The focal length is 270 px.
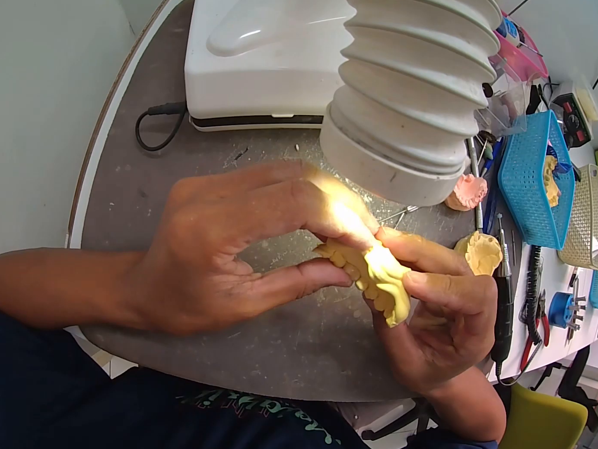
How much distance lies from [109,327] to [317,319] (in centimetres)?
18.1

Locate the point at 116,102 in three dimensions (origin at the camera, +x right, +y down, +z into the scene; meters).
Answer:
(-0.162, -0.112, 0.180)

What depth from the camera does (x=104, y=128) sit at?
17.9 centimetres

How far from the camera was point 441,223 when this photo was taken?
23.2 centimetres

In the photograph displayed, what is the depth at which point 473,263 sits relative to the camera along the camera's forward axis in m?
0.229

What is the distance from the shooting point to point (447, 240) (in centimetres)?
23.3

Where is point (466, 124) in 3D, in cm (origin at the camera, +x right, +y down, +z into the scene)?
(5.5, -3.2, 7.0)

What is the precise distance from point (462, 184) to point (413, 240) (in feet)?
0.528

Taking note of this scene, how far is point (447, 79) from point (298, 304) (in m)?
0.183

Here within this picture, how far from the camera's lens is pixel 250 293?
12.2 cm

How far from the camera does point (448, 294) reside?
0.345ft

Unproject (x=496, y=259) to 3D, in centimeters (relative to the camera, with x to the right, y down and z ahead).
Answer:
(20.6, 3.5, 21.8)

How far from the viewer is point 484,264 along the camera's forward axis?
0.735 feet

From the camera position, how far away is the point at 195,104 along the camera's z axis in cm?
15.0

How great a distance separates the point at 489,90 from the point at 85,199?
0.451 metres

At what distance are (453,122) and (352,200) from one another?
2.28 inches

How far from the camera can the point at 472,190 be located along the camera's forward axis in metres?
0.222
